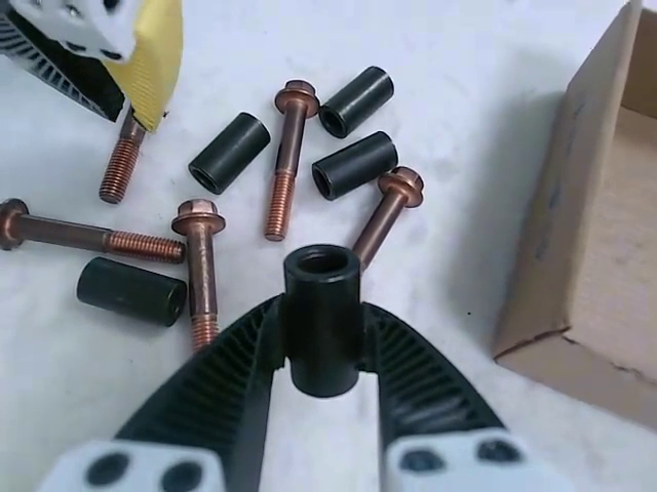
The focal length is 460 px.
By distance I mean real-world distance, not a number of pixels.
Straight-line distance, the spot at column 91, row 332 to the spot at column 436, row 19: 23.5 centimeters.
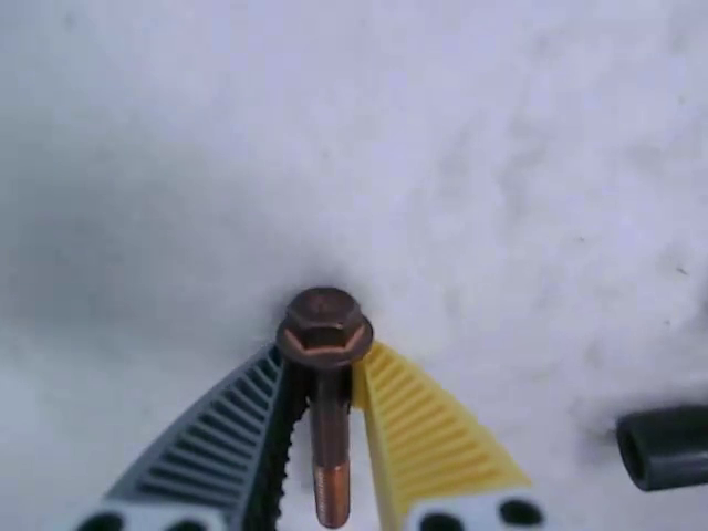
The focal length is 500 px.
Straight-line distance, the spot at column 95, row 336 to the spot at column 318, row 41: 8.7 centimeters.
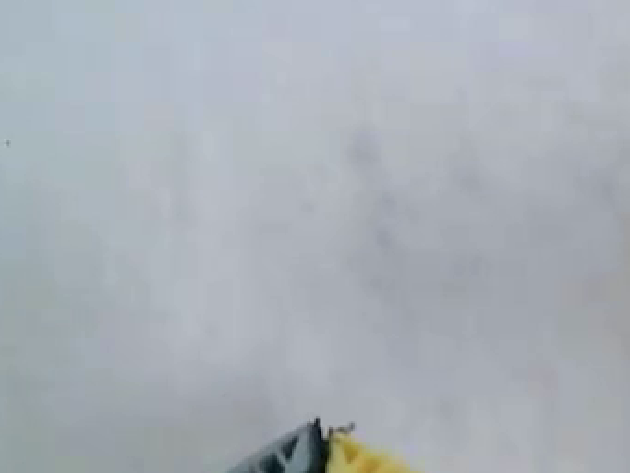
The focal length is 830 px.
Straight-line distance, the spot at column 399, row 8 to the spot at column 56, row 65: 9.3 centimeters.
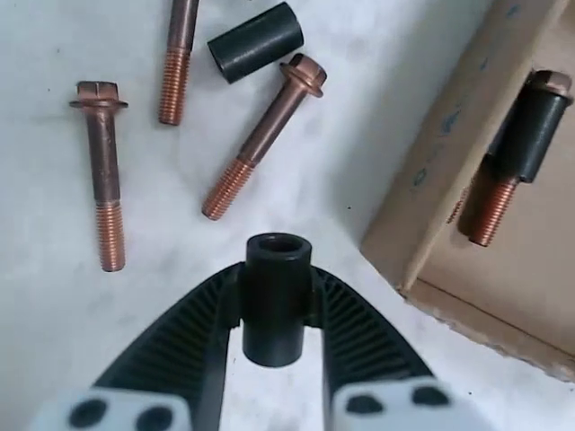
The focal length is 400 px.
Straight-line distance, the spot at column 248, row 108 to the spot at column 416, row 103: 7.2 centimeters.
